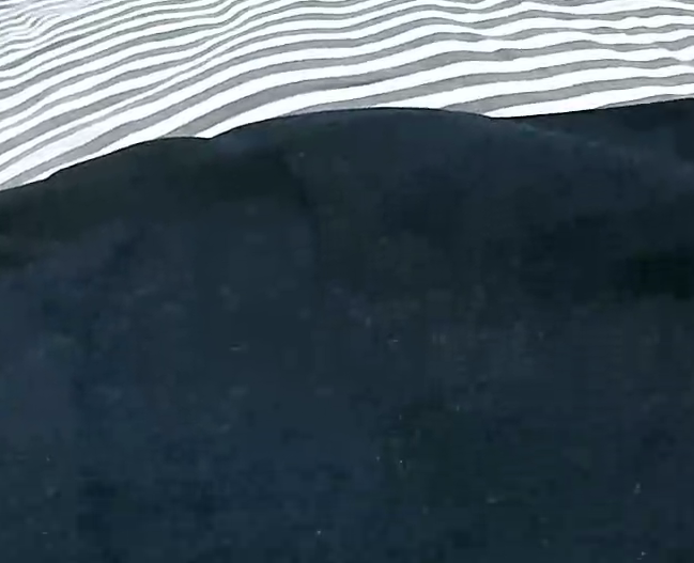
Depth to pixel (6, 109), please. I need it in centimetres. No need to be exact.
28
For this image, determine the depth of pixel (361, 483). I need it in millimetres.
123
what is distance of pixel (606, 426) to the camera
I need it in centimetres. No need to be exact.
13
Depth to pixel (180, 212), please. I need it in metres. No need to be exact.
0.18
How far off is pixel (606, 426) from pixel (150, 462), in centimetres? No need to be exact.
10
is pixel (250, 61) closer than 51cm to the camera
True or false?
true
